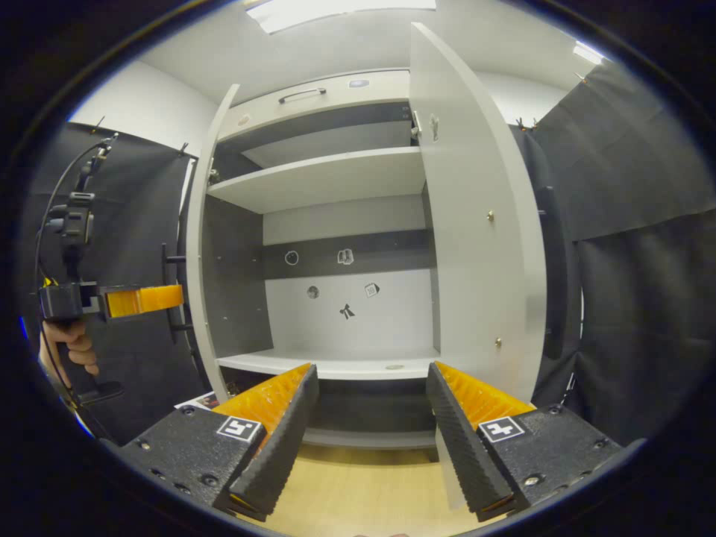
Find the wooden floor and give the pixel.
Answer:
(354, 492)

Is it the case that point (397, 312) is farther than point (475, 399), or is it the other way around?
point (397, 312)

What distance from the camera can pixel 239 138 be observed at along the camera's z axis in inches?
17.86

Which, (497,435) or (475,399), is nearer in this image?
(497,435)

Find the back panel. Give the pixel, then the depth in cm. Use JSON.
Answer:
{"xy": [347, 312], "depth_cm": 65.6}

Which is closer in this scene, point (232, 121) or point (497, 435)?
point (497, 435)

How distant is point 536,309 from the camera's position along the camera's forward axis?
99mm

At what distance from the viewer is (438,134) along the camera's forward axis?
0.228 m

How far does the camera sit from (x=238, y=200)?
0.523m

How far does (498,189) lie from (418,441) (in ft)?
1.948

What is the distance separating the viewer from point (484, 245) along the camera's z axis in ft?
0.515

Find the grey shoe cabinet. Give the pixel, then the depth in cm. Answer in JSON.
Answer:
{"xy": [339, 179], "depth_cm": 48.8}

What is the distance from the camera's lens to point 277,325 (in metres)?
0.689

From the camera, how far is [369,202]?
0.634 meters

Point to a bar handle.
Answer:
(300,95)

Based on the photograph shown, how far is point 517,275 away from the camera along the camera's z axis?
0.111 m

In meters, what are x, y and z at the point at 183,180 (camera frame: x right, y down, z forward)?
(-0.948, -0.542, 0.943)

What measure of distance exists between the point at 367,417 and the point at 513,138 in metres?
0.685

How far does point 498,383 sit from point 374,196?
583 millimetres

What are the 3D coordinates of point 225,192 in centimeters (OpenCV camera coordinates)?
(-29.8, -19.5, 45.2)

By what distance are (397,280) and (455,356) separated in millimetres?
382
